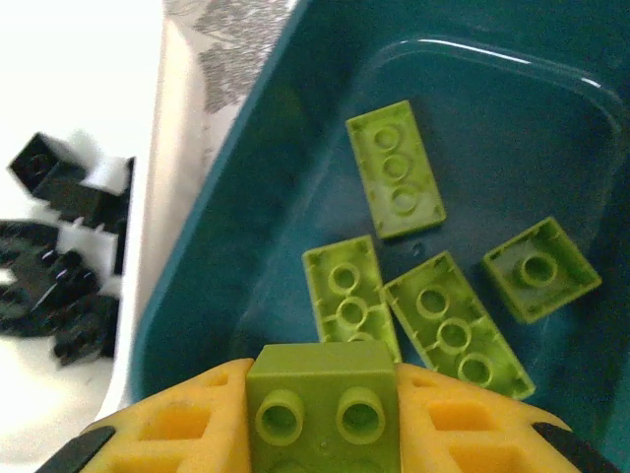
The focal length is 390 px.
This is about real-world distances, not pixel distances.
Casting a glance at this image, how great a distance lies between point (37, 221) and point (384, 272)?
0.227m

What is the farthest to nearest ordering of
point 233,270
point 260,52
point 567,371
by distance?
point 260,52 → point 233,270 → point 567,371

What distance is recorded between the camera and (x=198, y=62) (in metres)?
0.224

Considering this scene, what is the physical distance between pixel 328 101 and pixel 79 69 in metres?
0.185

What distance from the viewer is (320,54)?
17.7 centimetres

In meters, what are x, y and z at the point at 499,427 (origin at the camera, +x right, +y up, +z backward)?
(0.030, -0.031, -0.063)

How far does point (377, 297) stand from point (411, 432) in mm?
108

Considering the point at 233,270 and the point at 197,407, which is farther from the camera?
the point at 233,270

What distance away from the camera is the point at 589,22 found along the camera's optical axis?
0.158 m

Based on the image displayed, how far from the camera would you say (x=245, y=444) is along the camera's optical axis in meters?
0.069

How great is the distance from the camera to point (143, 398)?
0.143 meters

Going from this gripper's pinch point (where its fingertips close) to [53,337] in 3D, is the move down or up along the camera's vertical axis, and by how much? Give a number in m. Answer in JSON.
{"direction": "down", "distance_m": 0.020}

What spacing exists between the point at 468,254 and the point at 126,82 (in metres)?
0.238

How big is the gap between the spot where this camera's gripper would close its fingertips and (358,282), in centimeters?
8.1

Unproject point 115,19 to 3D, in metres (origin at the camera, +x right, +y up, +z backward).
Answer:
(-0.118, 0.127, -0.222)

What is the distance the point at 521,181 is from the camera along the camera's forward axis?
0.600 ft

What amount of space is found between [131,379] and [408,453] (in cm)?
11.8

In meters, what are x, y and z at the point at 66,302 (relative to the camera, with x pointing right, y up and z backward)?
(-0.140, -0.037, -0.212)

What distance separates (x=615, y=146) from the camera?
6.81 inches

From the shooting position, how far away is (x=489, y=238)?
181 millimetres

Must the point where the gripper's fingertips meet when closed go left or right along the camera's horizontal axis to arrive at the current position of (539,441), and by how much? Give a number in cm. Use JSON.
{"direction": "right", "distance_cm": 3.2}

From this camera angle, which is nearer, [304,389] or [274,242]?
[304,389]

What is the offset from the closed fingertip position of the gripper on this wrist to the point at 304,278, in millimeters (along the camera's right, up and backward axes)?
(-8, 14, -106)

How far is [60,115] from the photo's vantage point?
0.864 feet

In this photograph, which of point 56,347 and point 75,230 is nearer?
point 56,347

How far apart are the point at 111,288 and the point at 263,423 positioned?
18.8 centimetres

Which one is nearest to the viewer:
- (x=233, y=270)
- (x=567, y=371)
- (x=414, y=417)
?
(x=414, y=417)
